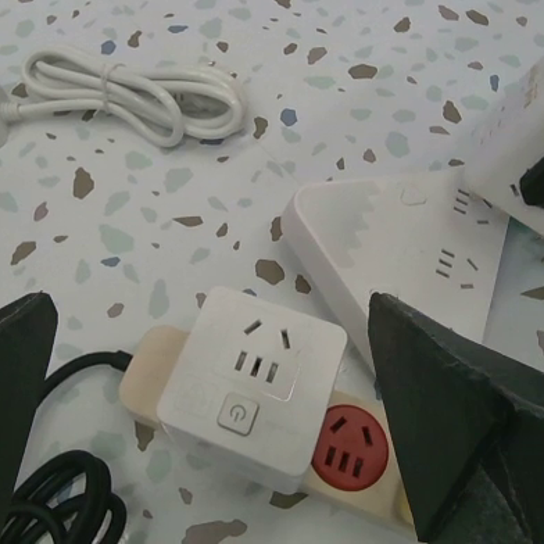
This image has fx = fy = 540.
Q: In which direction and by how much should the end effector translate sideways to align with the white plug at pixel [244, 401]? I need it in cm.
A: right 1.0
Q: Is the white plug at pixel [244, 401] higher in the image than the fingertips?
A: no
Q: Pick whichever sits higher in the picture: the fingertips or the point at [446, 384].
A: the fingertips
